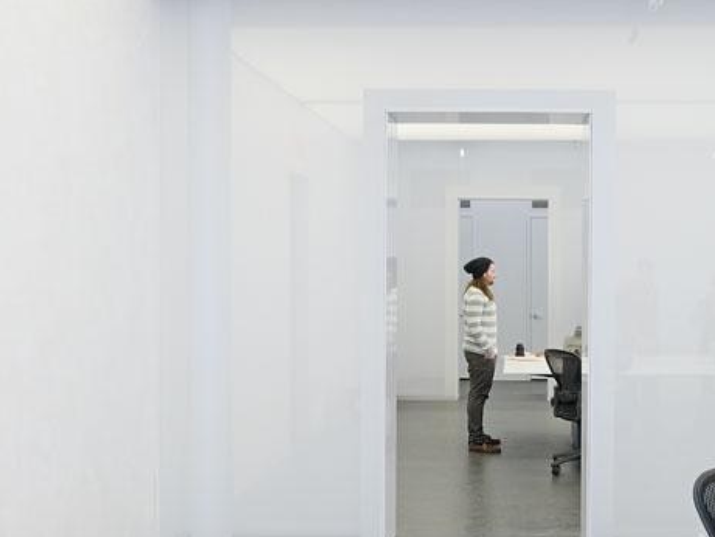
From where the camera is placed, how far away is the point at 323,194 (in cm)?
660

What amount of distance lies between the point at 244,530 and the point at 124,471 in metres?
0.90

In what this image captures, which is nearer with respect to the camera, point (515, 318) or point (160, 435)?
point (160, 435)

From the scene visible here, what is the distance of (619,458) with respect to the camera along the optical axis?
6.38 meters

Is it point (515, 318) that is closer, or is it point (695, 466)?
point (695, 466)

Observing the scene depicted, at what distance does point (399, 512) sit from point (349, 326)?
178 centimetres

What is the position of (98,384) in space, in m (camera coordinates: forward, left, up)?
(5.68, 1.23, -0.56)

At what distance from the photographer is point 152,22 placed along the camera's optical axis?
21.5ft

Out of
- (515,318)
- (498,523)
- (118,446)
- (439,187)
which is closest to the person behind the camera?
(118,446)

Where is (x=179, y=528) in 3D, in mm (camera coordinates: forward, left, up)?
(6640, 1012, -1489)

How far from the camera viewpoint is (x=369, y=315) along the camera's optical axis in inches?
255

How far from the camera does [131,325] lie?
6.16 metres

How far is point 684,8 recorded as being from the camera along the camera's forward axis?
20.8ft

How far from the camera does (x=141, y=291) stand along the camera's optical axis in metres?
6.34

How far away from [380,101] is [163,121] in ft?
4.01

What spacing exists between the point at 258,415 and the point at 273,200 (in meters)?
1.22

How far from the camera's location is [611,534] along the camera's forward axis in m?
6.35

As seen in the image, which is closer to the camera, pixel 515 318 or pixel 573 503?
pixel 573 503

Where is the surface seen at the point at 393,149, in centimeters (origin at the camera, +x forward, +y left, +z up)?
(668, -21, 68)

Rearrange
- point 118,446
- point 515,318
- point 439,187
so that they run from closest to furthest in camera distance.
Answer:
point 118,446 → point 439,187 → point 515,318

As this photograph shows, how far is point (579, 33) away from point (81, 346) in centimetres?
318

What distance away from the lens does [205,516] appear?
21.6 feet

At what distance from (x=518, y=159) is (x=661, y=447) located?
778 cm
